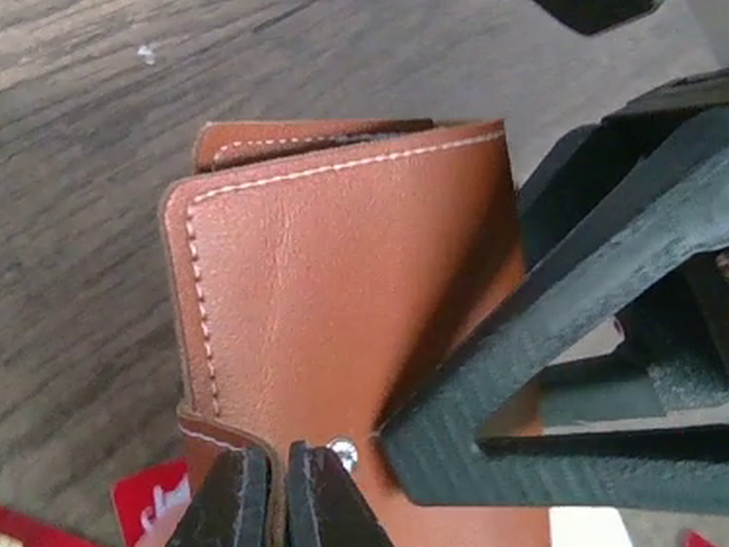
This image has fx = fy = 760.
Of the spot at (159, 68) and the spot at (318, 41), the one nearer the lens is the spot at (159, 68).
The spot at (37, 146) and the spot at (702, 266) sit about 15.5 cm from each other.
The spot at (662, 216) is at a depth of 11.5 cm.
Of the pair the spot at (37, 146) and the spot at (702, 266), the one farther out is the spot at (37, 146).
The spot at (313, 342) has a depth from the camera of 12.4 cm.
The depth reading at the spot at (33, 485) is 16.5 cm.
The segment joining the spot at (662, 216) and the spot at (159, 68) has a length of 15.2 cm.
